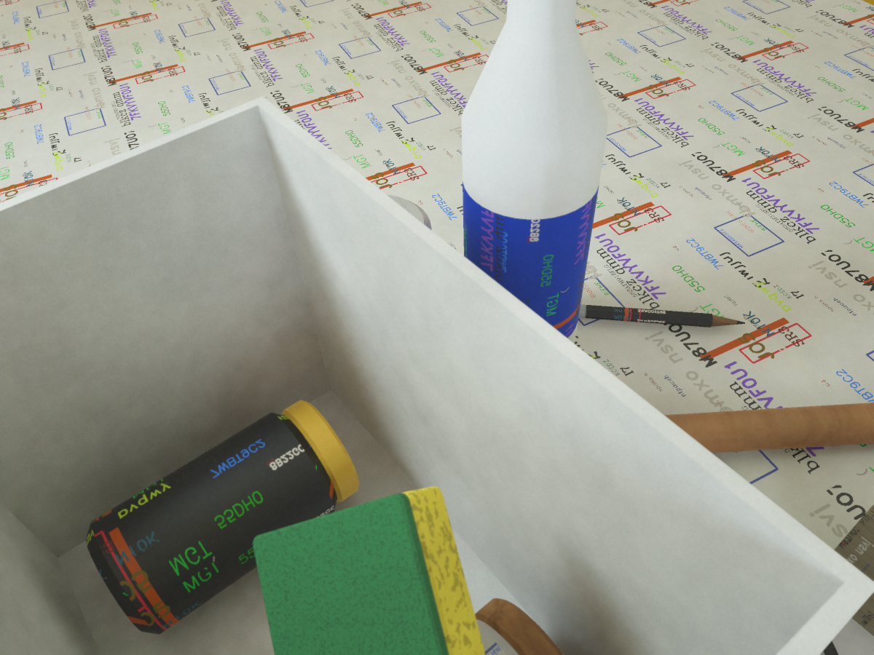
Find the distance between the jar @ [218, 514] and the camera.
A. 18.1 centimetres
B. 70.7 centimetres
C. 139.7 centimetres
D. 35.8 centimetres
=> D.
Please verify whether the lens is less than 70 centimetres from point [430, 373].
A. No
B. Yes
=> B.
please estimate depth for the pencil @ [654, 316]
A. 15.4 centimetres
B. 28.1 centimetres
C. 93.4 centimetres
D. 51.2 centimetres
=> D.
